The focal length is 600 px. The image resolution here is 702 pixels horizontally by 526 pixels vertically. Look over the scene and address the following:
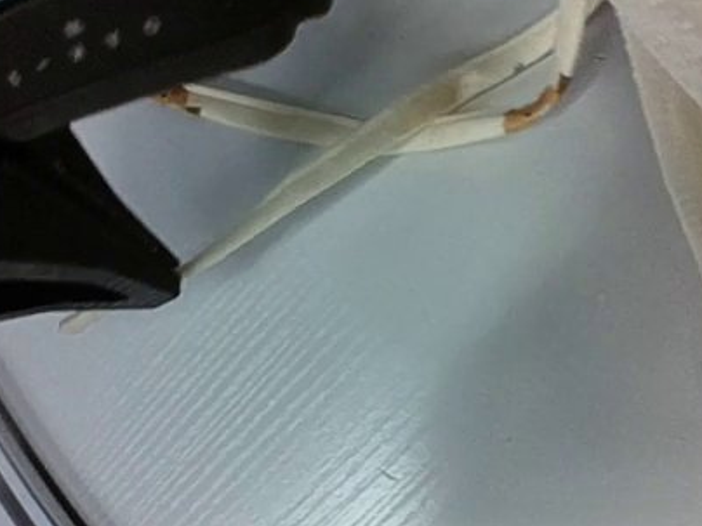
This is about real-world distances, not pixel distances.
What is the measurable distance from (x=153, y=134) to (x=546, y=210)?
147 millimetres

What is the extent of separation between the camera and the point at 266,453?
0.192 meters

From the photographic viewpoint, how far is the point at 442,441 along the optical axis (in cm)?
17.9

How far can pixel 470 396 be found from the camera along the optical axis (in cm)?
17.9

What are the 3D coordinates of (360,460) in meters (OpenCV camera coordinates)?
(0.002, 0.063, 0.185)

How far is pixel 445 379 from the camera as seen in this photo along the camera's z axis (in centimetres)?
18.2

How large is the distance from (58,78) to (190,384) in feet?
0.509

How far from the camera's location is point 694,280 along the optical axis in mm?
166

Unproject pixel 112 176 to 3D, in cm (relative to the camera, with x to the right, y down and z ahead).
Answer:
(-9.4, -3.4, 22.2)

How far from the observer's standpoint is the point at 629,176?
17.6 centimetres

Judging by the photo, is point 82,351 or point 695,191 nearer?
point 695,191

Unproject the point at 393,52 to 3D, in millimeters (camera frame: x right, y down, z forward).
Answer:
(14, -74, 200)

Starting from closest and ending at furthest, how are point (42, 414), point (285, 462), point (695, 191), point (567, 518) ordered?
1. point (695, 191)
2. point (567, 518)
3. point (285, 462)
4. point (42, 414)

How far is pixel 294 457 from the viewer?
0.190 m

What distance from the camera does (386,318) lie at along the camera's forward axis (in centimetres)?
18.9

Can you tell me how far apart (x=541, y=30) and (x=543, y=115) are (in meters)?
0.033

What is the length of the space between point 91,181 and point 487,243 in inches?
4.62

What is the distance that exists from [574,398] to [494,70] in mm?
111

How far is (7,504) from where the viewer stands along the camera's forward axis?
206mm

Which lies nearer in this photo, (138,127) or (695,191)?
(695,191)

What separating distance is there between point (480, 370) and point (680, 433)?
0.068 meters

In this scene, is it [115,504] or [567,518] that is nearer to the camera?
[567,518]

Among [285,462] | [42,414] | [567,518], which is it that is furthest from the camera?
[42,414]
